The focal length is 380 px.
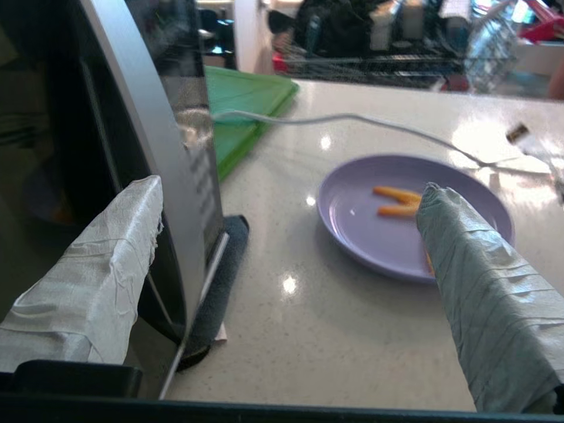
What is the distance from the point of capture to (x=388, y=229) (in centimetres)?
41.5

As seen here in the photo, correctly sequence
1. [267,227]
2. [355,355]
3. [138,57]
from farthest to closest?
[267,227], [355,355], [138,57]

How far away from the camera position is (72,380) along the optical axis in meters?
0.06

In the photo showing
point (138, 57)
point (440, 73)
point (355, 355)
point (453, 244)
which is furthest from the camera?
point (440, 73)

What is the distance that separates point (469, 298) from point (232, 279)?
0.831 ft

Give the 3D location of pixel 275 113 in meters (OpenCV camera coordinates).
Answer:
(-0.012, -0.152, 0.587)

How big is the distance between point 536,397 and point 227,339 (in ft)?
0.87

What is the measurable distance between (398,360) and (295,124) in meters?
0.35

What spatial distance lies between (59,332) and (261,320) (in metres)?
0.27

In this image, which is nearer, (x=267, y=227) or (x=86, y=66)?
(x=86, y=66)

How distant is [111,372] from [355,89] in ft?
2.28

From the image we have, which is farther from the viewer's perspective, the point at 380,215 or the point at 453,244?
the point at 380,215

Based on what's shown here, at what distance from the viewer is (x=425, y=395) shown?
0.917ft

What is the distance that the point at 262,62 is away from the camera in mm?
1476

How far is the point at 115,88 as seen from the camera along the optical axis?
0.14m

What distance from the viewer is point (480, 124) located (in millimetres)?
602

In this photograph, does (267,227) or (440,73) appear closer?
(267,227)

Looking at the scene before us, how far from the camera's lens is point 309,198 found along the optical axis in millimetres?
453

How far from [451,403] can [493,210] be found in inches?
8.86

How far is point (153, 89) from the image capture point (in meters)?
0.16

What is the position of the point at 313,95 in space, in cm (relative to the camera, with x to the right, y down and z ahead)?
(5.3, -20.1, 66.4)

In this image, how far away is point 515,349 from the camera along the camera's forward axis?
0.258ft

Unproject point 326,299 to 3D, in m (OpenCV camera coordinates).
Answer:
(0.039, 0.079, 0.343)
